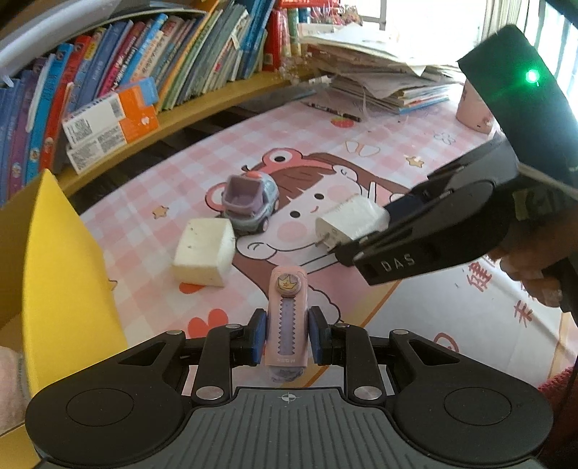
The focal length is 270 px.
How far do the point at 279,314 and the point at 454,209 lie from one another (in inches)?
3.75

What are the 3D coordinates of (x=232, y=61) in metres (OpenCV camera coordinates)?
(-0.108, -0.350, 0.407)

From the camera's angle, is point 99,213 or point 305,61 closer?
point 99,213

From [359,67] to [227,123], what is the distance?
312 mm

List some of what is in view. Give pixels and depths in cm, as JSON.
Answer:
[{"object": "yellow container", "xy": [61, 267], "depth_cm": 13.3}, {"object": "pink utility knife", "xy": [288, 318], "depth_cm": 12.5}, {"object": "pink cup", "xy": [473, 112], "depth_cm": 38.4}, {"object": "white sponge block", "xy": [204, 251], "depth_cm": 20.7}, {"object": "purple toy truck", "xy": [251, 202], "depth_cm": 22.8}]

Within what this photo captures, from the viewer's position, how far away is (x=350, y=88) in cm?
46.0

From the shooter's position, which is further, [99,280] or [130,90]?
[130,90]

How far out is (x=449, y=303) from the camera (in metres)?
0.199

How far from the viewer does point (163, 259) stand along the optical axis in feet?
0.785

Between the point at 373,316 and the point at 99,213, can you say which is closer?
the point at 373,316

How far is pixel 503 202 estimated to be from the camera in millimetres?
82

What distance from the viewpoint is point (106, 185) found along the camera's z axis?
41.2 cm

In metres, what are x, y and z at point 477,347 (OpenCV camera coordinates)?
(0.153, 0.080, 0.172)

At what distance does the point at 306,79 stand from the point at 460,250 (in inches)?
19.09

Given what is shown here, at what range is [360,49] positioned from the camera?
288 millimetres

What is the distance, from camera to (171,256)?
0.791 ft

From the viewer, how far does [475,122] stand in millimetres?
395

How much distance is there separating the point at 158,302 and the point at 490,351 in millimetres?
287
